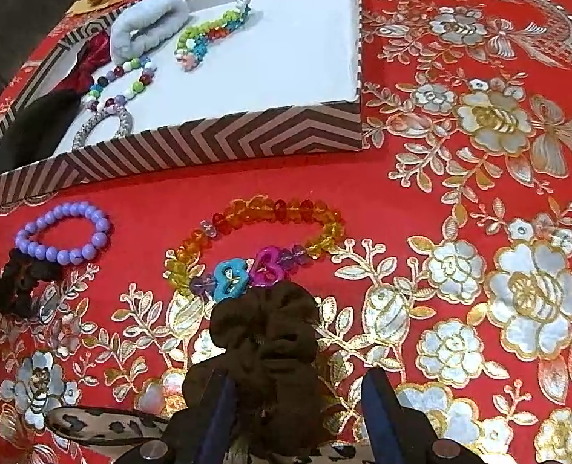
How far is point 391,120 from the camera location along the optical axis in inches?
7.94

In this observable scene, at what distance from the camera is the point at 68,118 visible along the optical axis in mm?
282

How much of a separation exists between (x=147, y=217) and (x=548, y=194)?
22.1 centimetres

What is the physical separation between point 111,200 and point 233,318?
0.438 ft

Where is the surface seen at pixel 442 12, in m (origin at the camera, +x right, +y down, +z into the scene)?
(0.127, -0.189, 0.254)

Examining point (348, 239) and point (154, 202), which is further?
point (154, 202)

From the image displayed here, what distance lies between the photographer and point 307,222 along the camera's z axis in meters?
0.180

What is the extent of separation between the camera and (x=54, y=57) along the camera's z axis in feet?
1.102

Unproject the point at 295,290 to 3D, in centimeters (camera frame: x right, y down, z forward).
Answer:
(0.4, 2.4, 15.4)

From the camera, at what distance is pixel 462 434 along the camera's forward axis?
4.63 inches

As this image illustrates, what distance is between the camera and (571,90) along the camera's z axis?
18.8 cm

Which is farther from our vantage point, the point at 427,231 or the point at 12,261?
the point at 12,261

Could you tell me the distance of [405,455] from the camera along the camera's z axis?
7.0cm

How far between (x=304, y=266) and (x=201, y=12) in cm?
30.5

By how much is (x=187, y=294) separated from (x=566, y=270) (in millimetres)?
183

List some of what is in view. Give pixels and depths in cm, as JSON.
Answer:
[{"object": "red floral tabletop", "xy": [500, 249], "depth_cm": 15.0}, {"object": "brown scrunchie", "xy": [270, 339], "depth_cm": 13.6}]

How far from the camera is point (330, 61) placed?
0.778 feet

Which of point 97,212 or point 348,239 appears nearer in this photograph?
point 348,239
